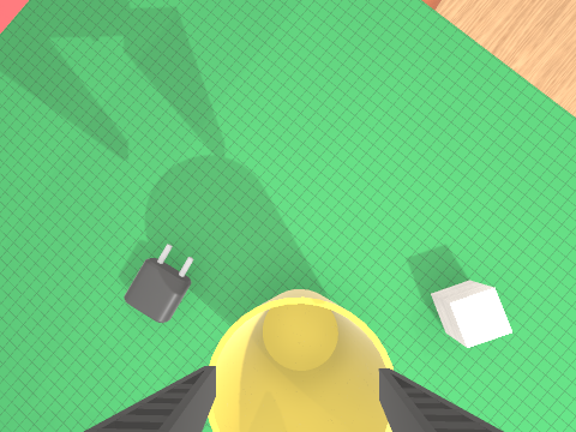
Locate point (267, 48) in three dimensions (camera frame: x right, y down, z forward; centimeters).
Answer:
(-1.7, -13.3, 25.0)

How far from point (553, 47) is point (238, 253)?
1483 mm

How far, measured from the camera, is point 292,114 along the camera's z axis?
0.810 feet

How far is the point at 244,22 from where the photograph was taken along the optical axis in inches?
9.92

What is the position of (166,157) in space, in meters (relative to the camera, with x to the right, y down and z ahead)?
(-0.097, -0.046, 0.249)

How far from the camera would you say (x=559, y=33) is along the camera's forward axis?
1.15 metres

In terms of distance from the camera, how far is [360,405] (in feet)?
0.56

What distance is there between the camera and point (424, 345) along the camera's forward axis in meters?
0.23

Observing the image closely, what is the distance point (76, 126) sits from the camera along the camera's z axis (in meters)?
0.25

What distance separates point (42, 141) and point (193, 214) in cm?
14.0

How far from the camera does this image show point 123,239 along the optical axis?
0.812 feet

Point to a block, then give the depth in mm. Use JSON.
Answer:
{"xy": [472, 313], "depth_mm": 206}

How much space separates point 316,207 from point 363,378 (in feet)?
0.39

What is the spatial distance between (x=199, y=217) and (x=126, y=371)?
5.19 inches

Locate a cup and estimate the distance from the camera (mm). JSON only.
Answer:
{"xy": [299, 370], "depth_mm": 234}

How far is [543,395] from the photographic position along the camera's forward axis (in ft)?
0.76

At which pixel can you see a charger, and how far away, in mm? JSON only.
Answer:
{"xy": [159, 288], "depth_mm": 226}
